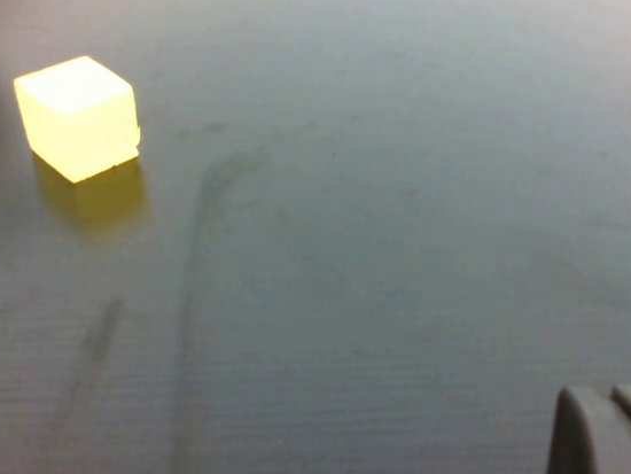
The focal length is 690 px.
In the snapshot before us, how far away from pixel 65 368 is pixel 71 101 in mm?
121

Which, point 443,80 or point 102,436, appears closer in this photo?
point 102,436

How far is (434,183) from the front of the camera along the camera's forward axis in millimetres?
333

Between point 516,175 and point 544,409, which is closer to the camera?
point 544,409

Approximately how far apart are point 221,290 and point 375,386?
0.072 m

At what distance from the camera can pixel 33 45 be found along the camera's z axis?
15.80 inches

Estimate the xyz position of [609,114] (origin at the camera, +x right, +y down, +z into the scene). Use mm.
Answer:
(166, -69, 393)

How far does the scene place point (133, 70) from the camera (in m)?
0.391

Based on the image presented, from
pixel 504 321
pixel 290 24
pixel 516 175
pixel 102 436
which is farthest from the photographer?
pixel 290 24

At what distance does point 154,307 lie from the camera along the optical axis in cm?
26.7

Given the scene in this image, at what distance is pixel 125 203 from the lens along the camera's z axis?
309 mm

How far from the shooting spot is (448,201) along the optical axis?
0.323 m

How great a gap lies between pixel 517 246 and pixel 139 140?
18.1 cm

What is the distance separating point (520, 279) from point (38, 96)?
8.63 inches

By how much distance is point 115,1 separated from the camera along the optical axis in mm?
450

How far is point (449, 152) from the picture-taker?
0.352m

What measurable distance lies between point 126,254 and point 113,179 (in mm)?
50

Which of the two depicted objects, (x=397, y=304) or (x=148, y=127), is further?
(x=148, y=127)

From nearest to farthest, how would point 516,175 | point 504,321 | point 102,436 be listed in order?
point 102,436, point 504,321, point 516,175

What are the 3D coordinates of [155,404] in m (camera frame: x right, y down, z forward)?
(-0.054, 0.057, 0.236)

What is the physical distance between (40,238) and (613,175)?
0.271 m

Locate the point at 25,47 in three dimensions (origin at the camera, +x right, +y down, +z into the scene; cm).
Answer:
(-16.3, -10.6, 40.0)

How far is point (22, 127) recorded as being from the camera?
1.140 ft
